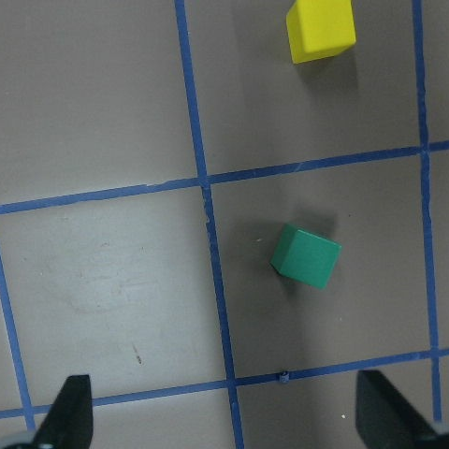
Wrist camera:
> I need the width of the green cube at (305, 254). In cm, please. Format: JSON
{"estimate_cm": 6.7}
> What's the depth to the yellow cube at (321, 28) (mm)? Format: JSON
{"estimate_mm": 408}
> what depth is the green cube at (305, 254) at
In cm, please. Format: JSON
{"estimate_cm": 44.1}
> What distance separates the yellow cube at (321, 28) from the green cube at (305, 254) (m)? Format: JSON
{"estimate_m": 0.216}
